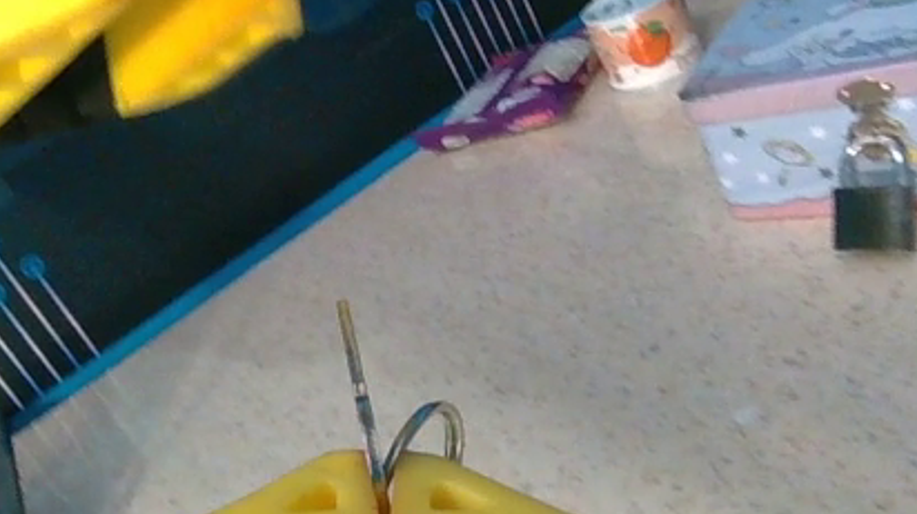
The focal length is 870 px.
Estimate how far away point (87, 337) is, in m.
0.749
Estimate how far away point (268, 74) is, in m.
0.794
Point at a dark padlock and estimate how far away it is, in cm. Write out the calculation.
Position in the image: (873, 199)
Edge pixels: (875, 136), (875, 250)
Size in the image = 250 - 136 = 114 px
Physical size ≈ 5.0 cm
Distance = focal length · physical size / size in the image = 870 · 5.0 / 114 = 38.2 cm
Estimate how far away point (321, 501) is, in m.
0.081
